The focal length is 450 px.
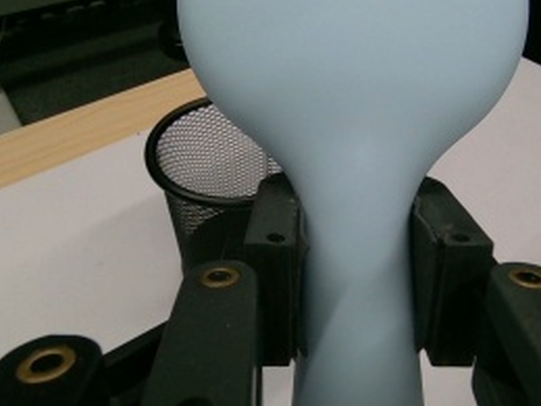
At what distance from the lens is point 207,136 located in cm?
26.9

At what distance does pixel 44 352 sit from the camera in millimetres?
63

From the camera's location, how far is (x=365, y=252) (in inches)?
3.53

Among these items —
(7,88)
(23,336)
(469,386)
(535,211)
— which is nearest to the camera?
(469,386)

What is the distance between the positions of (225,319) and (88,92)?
5.504 feet

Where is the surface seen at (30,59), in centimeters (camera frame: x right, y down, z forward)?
(-86.3, -51.9, 173.5)

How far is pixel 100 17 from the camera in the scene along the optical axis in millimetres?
1960

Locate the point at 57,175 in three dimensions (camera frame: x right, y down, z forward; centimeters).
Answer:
(-16.3, -2.1, 36.6)

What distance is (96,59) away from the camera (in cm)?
173.6

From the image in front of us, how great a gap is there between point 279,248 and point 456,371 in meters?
0.214

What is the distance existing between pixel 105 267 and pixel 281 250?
0.251 m

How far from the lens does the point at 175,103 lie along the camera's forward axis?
1.520 ft

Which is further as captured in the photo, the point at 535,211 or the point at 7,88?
the point at 7,88

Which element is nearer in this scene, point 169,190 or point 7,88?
point 169,190

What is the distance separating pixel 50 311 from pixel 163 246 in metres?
0.075

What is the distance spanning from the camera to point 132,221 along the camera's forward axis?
330mm

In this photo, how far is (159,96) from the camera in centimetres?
47.2
